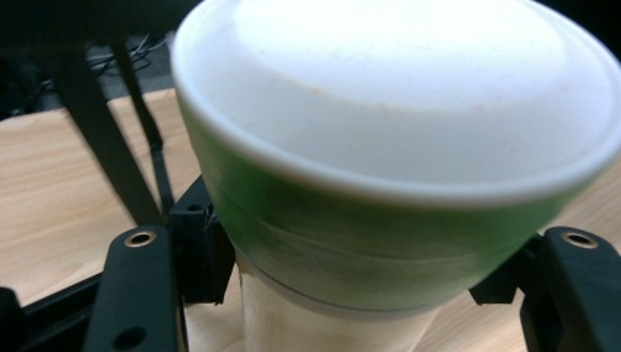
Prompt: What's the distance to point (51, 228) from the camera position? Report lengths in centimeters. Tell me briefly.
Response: The camera is separated from point (51, 228) by 26.9cm.

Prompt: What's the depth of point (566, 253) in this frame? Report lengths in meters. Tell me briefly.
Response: The distance from the camera to point (566, 253) is 0.066m.

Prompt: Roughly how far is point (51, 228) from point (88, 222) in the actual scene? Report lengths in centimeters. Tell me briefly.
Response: distance from point (51, 228) to point (88, 222) is roughly 2.8cm

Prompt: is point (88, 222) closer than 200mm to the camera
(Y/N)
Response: N

